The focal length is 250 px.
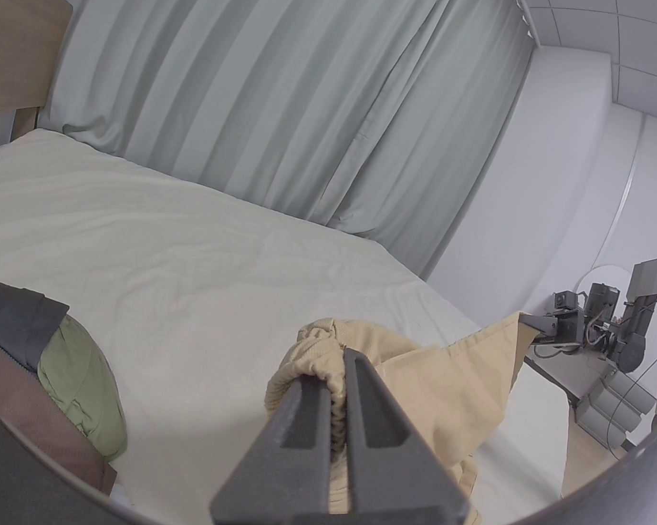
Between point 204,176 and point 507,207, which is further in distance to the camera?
point 507,207

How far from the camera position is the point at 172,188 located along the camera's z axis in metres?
0.785

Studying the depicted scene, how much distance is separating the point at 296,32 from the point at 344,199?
0.950 metres

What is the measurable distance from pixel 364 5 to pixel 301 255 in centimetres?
123.4

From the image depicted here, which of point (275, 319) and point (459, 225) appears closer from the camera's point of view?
point (275, 319)

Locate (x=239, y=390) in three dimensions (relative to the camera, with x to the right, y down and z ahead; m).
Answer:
(-0.122, 0.181, 0.320)

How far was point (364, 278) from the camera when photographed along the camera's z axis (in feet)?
3.136

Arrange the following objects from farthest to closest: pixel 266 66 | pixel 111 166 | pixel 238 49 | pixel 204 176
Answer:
1. pixel 204 176
2. pixel 266 66
3. pixel 238 49
4. pixel 111 166

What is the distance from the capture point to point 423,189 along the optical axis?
164.3cm

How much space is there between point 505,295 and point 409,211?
112.3cm

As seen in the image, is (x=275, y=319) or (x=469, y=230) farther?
(x=469, y=230)

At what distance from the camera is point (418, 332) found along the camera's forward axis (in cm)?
75.0

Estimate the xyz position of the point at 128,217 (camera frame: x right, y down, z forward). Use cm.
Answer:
(-48.4, -9.3, 49.0)

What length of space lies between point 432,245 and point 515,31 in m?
2.093

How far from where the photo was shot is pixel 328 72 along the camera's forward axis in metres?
0.943

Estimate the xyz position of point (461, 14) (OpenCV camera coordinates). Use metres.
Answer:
(0.874, -1.567, 0.969)

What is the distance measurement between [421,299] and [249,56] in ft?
4.192

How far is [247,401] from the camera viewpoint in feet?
1.025

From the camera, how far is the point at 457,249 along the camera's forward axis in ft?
6.704

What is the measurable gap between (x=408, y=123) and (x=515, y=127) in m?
1.330

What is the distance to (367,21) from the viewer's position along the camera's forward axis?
860 mm

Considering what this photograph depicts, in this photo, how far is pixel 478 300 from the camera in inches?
76.04

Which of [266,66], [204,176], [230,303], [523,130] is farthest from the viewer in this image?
[523,130]
